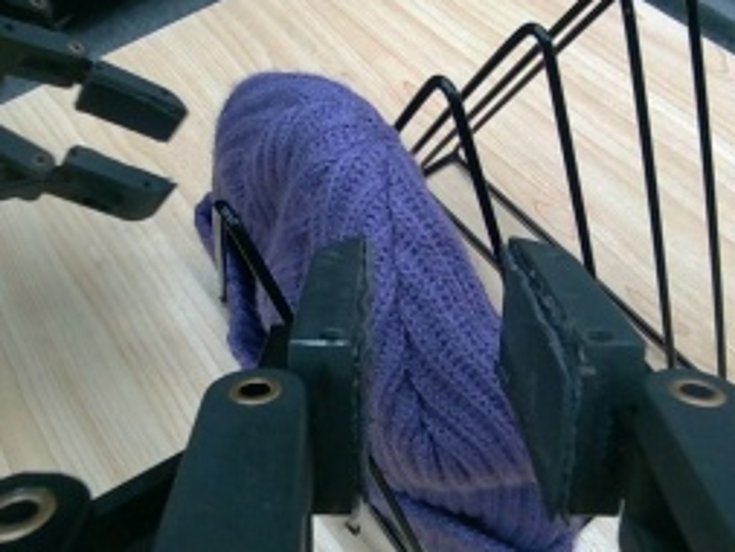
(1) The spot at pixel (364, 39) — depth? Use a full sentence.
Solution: The range from the camera to the spot at pixel (364, 39) is 43.2 cm.
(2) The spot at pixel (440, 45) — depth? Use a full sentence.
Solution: The range from the camera to the spot at pixel (440, 45) is 42.2 cm.
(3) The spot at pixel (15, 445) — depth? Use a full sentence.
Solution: The range from the camera to the spot at pixel (15, 445) is 30.4 cm.
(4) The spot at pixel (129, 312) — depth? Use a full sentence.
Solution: The range from the camera to the spot at pixel (129, 312) is 33.8 cm.
